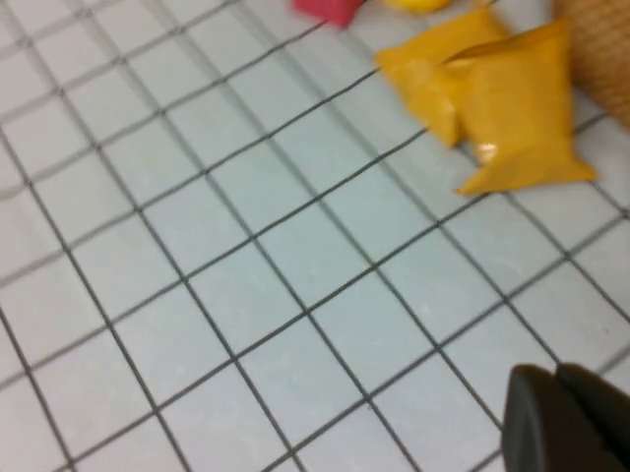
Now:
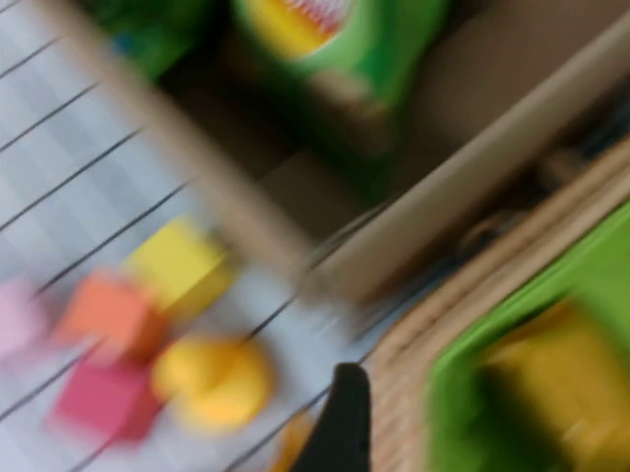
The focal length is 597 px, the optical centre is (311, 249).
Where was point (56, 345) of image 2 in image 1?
out of view
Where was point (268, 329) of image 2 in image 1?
out of view
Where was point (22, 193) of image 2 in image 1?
out of view
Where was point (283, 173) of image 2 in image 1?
out of view
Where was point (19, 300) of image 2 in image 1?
out of view
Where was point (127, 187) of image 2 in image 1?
out of view
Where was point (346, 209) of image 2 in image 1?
out of view
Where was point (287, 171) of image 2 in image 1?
out of view
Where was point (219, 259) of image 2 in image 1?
out of view
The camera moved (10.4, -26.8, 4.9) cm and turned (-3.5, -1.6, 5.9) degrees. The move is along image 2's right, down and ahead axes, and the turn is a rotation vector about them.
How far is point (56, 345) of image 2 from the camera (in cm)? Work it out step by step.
Same point in image 1: out of view, so can't triangulate
Depth by eye ≈ 30.9 cm
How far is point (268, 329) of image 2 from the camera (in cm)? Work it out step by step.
Same point in image 1: out of view, so can't triangulate
Depth by eye ≈ 31.8 cm
